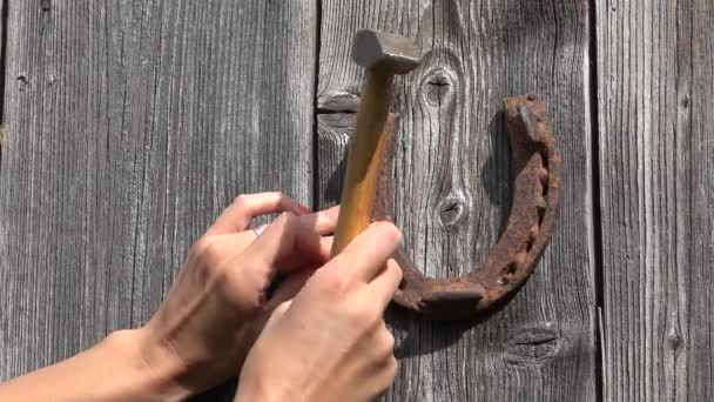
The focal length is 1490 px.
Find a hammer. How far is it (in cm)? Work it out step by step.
Position in the image: (369, 126)
Edges: (338, 253), (388, 34)
Size in pixels = sqrt((388 - 338)^2 + (253 - 34)^2) = 225 px
Physical size ≈ 13.8 cm
Distance from the camera = focal length * physical size / size in pixels = 1490 * 13.8 / 225 = 91.4 cm
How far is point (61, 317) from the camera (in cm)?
118.1
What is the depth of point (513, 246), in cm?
105.2
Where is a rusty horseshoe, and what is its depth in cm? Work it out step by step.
Position in the image: (516, 233)
Edges: (433, 317), (551, 127)
Size in pixels = sqrt((551 - 433)^2 + (317 - 127)^2) = 224 px
Physical size ≈ 15.8 cm
Distance from the camera = focal length * physical size / size in pixels = 1490 * 15.8 / 224 = 105.1 cm
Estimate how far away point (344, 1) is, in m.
1.122
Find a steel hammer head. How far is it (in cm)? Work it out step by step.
Position in the image: (384, 52)
Edges: (352, 44), (419, 60)
Size in pixels = sqrt((419 - 352)^2 + (60 - 44)^2) = 69 px
Physical size ≈ 4.1 cm
Distance from the camera = focal length * physical size / size in pixels = 1490 * 4.1 / 69 = 88.5 cm
